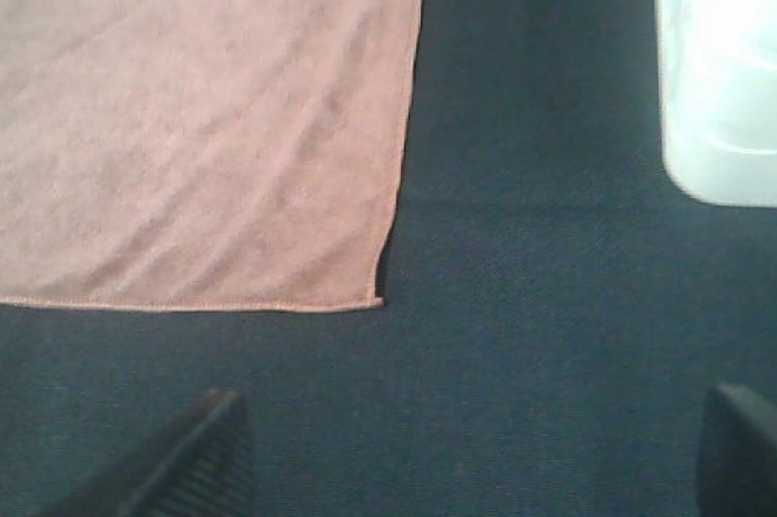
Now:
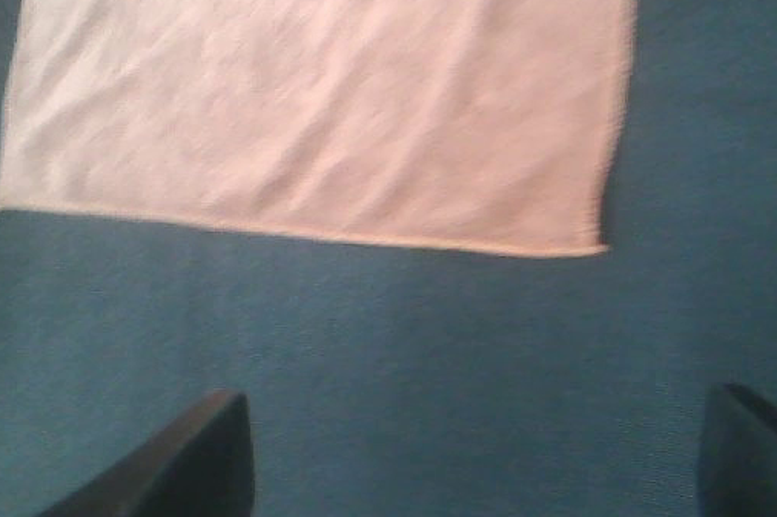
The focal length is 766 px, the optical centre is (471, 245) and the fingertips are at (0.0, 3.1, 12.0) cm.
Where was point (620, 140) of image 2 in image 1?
[391, 231]
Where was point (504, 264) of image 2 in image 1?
[303, 321]
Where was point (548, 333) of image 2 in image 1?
[335, 370]
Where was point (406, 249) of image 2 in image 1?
[223, 312]
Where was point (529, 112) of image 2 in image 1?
[328, 212]
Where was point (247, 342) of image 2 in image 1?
[58, 404]
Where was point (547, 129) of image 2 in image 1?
[341, 224]
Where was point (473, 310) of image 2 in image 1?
[275, 359]
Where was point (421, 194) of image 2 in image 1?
[239, 270]
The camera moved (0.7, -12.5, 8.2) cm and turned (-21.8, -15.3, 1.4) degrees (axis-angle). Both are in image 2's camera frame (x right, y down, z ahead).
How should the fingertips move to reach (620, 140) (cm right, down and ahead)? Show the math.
In image 1: (391, 231)
Lens distortion: small
Without the rotation = (391, 231) rotated by (21.8, 15.3, -1.4) degrees = (597, -81)
Disparity in y = -81 - 140 = -221 px
Pixels from centre = -81 - 245 = -326 px
Depth = (focal length · move down - pixels from centre · move ahead) / disparity = (766 · (-12.5) - (-326) · 8.2) / (-221) = (-9575 - (-2673.2)) / (-221) = -6901.8 / (-221) = 31.2 cm
Right of the camera = (x - centre x) · depth / focal length = (620 - 471) · 31.2 / 766 = 6.1 cm
Down from the camera = (y - centre y) · depth / focal length = (140 - 245) · 31.2 / 766 = -4.3 cm
Offset = (right, down, depth) - fingertips = (6.1, -4.3, 31.2) - (0.0, 3.1, 12.0) = (6.1, -7.4, 19.2) cm
Between the fingers? no
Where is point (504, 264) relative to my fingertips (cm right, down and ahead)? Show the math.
In image 1: (303, 321)
Lens distortion: small
Without the rotation = (303, 321) rotated by (21.8, 15.3, -1.4) degrees = (509, 25)
Disparity in y = 25 - 264 = -239 px
Pixels from centre = 25 - 245 = -220 px
Depth = (focal length · move down - pixels from centre · move ahead) / disparity = (766 · (-12.5) - (-220) · 8.2) / (-239) = (-9575 - (-1804)) / (-239) = -7771 / (-239) = 32.5 cm
Right of the camera = (x - centre x) · depth / focal length = (504 - 471) · 32.5 / 766 = 1.4 cm
Down from the camera = (y - centre y) · depth / focal length = (264 - 245) · 32.5 / 766 = 0.8 cm
Offset = (right, down, depth) - fingertips = (1.4, 0.8, 32.5) - (0.0, 3.1, 12.0) = (1.4, -2.3, 20.5) cm
Between the fingers? no
